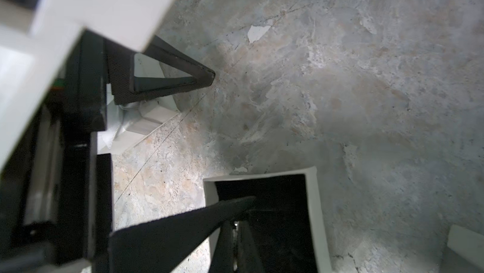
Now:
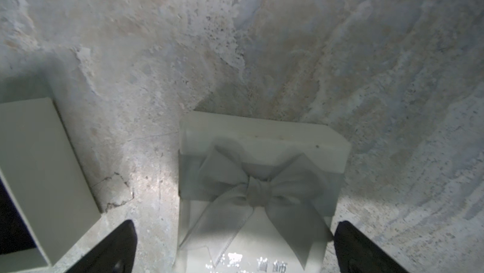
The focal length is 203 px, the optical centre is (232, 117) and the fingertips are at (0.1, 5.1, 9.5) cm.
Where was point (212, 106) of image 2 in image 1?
[478, 226]
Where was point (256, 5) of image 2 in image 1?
out of view
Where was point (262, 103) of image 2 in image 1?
out of view
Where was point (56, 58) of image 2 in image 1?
[325, 147]
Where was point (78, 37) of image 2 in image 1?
[349, 136]
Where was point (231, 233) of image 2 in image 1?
out of view
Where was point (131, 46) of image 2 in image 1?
[396, 153]
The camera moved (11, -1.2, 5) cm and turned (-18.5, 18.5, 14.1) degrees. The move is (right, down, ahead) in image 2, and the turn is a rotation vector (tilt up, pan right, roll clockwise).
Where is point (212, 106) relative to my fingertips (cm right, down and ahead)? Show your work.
Match in image 1: (478, 226)
Lens distortion: small
Without the rotation = (478, 226) rotated by (18.5, -18.5, -14.1) degrees = (356, 99)
Disparity in x = 356 − 212 = 144 px
Pixels from centre = 356 − 232 = 124 px
Depth = (focal length × move right − pixels from centre × move ahead) ÷ disparity = (203 × 11 − 124 × 5) ÷ 144 = (2233 − 620) ÷ 144 = 1613 ÷ 144 = 11.2 cm
Right of the camera = (x − centre x) × depth ÷ focal length = (212 − 232) × 11.2 ÷ 203 = -1.1 cm
Down from the camera = (y − centre y) × depth ÷ focal length = (106 − 117) × 11.2 ÷ 203 = -0.6 cm
Offset = (right, down, depth) − fingertips = (-1.1, -0.6, 11.2) − (0.1, 5.1, 9.5) = (-1.2, -5.7, 1.7) cm
Would closing now pinch that exact spot? no
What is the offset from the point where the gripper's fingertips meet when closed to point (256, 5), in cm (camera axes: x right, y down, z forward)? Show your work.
Match in image 1: out of view, so can't triangulate
Depth by eye ≈ 10.0 cm
Right of the camera ≈ 1.2 cm
Down from the camera ≈ -5.1 cm
Offset = (right, down, depth) − fingertips = (1.2, -5.1, 10.0) − (0.1, 5.1, 9.5) = (1.1, -10.2, 0.5) cm
Would closing now pinch that exact spot? no
